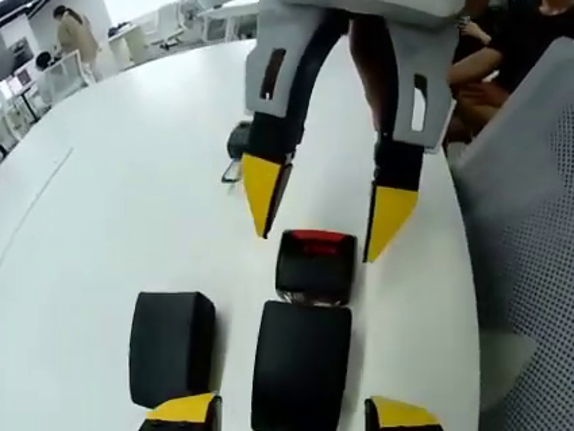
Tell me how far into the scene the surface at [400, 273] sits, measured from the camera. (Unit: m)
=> 0.189 m.
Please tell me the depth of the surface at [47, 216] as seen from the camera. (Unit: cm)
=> 28.2 cm.
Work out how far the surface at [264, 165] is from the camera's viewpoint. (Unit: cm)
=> 15.8 cm.
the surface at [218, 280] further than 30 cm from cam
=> No.
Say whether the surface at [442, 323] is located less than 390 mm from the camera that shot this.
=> Yes.
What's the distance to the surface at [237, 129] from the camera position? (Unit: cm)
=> 29.3 cm.
